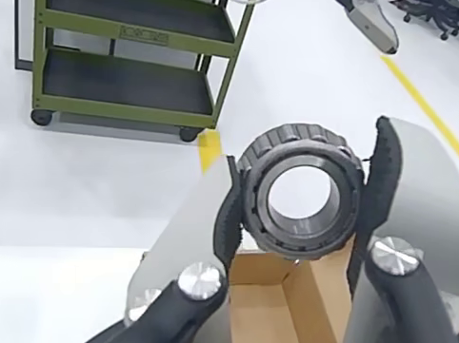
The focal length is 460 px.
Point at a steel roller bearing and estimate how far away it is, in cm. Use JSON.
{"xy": [289, 146], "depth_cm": 12.0}
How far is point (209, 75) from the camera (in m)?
1.93
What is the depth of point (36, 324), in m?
0.52
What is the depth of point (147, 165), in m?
1.59
